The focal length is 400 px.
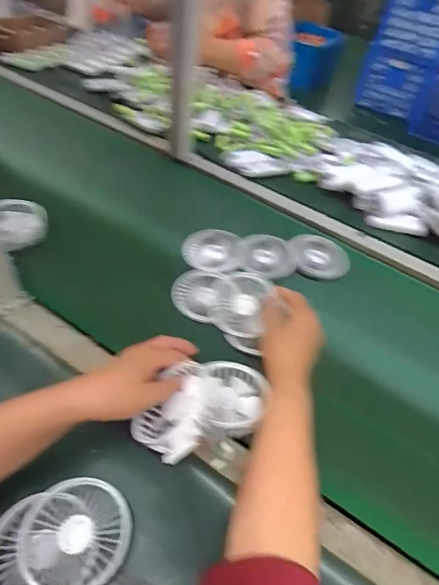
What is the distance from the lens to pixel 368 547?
0.388 metres

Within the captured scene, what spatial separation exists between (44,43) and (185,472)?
3.460 feet

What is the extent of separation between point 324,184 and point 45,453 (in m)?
0.630

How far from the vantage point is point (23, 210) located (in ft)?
2.036

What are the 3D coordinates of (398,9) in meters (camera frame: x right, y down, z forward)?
(0.969, -1.530, 2.087)

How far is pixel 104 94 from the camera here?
0.901 metres

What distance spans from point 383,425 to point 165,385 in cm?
26.2

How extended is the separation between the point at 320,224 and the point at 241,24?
632 millimetres

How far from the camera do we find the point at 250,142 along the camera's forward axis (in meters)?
0.798

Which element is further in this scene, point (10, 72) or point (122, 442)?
point (10, 72)

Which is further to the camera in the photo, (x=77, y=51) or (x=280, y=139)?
(x=77, y=51)

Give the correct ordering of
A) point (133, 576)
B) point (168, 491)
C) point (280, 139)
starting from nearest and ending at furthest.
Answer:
1. point (133, 576)
2. point (168, 491)
3. point (280, 139)

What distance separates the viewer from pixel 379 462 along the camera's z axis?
1.451 ft

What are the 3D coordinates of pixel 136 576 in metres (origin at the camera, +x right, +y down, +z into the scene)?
(-0.074, 0.254, 0.368)

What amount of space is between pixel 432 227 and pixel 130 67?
0.783m

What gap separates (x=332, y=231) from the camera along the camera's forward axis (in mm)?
701

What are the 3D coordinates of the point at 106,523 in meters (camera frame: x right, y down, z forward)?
(-0.103, 0.211, 0.374)

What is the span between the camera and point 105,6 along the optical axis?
109.3cm

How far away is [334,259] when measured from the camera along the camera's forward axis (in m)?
0.620

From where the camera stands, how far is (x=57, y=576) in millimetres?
350

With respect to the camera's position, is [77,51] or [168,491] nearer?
[168,491]

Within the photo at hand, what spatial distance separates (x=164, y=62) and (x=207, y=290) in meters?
0.667

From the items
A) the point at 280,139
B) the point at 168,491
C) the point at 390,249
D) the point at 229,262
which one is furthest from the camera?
the point at 280,139
